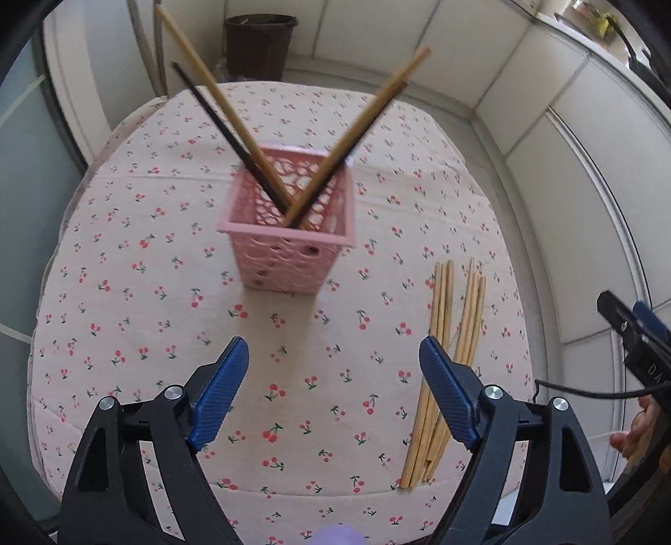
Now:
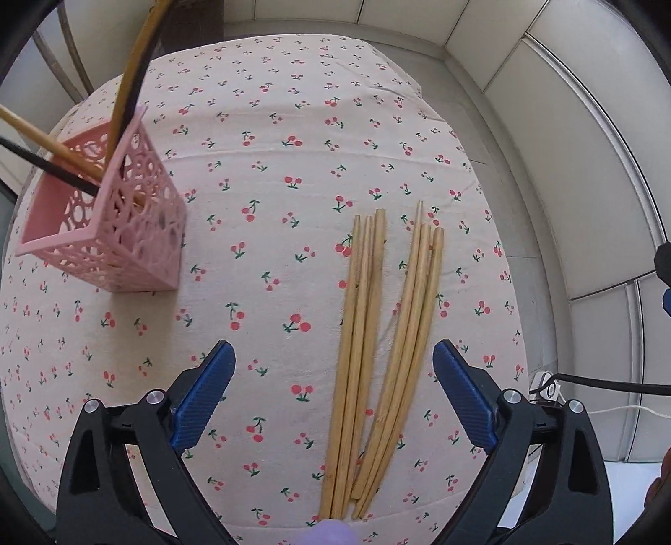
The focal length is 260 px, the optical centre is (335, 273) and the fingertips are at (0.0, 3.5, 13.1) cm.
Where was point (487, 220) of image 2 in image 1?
[510, 274]
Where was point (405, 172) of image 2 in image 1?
[463, 235]
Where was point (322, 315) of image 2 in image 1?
[418, 326]
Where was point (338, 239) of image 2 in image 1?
[426, 276]
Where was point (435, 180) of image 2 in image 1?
[480, 243]
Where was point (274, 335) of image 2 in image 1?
[389, 335]
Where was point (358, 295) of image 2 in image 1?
[439, 315]
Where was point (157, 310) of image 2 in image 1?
[296, 308]
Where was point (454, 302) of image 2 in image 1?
[490, 326]
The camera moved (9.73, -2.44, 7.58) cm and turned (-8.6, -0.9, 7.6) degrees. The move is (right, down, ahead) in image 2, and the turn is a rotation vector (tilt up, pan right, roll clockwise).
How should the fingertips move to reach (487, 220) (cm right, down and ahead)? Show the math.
Match in image 1: (510, 274)
Lens distortion: too large to triangulate
Depth by eye ≈ 22.1 cm
Right of the camera ≈ 15.0 cm
Down from the camera ≈ -5.3 cm
Offset = (right, down, depth) - fingertips = (15.0, -5.3, 22.1) - (0.0, 3.5, 13.1) = (15.0, -8.8, 9.0) cm
Is that point where the fingertips would close? no
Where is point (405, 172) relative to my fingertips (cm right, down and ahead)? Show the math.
Match in image 1: (463, 235)
Lens distortion: too large to triangulate
Depth by eye ≈ 21.7 cm
Right of the camera ≈ 6.4 cm
Down from the camera ≈ -9.2 cm
Offset = (right, down, depth) - fingertips = (6.4, -9.2, 21.7) - (0.0, 3.5, 13.1) = (6.4, -12.7, 8.6) cm
Is that point where the fingertips would close? no
